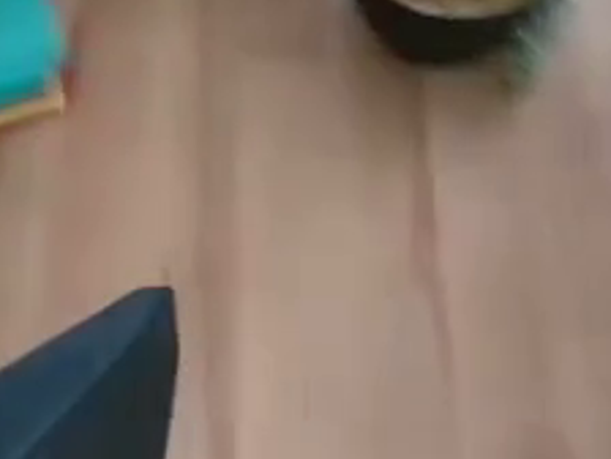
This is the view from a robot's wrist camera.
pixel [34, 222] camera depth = 39.8 centimeters
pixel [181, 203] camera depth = 39.8 centimeters
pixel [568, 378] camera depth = 35.5 centimeters
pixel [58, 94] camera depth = 42.2 centimeters
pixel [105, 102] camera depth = 42.4 centimeters
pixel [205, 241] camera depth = 38.9 centimeters
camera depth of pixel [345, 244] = 38.5 centimeters
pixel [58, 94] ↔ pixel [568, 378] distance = 26.4 centimeters
